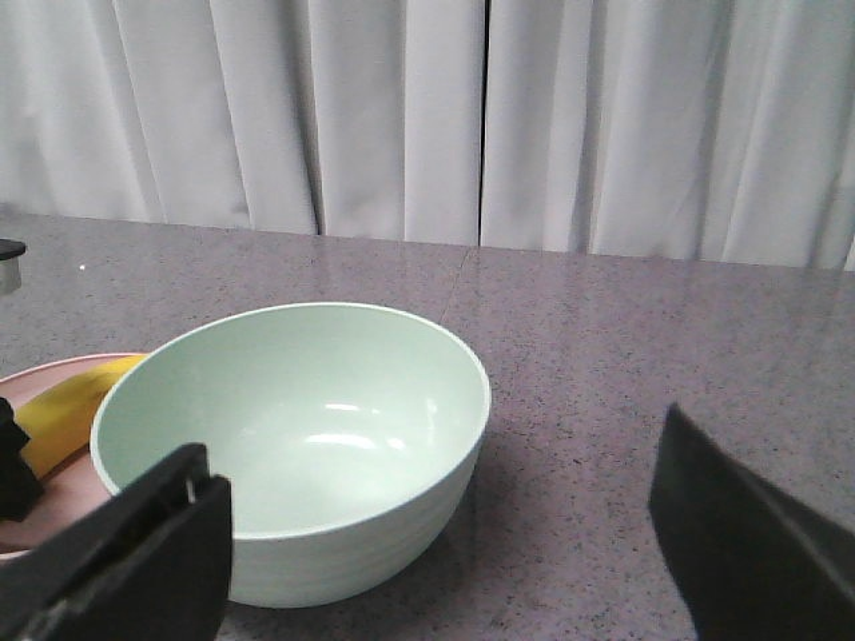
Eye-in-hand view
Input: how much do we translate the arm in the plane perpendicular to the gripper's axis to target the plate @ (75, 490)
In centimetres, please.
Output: Left 22.0 centimeters, down 18.0 centimeters
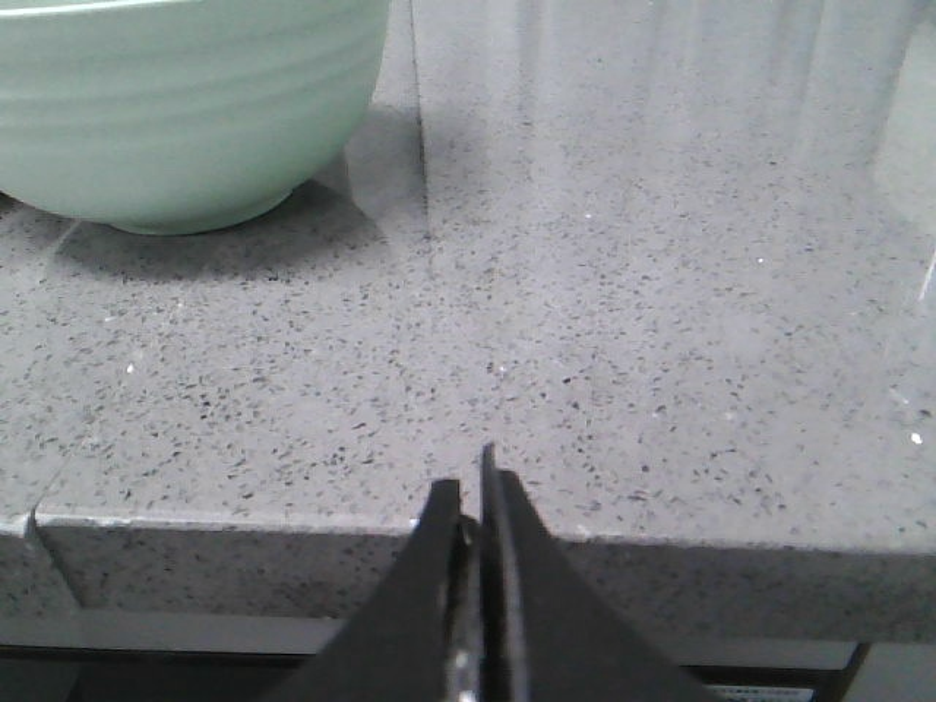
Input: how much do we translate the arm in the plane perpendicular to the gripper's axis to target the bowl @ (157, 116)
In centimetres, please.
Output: Left 9.8 centimeters, up 5.5 centimeters
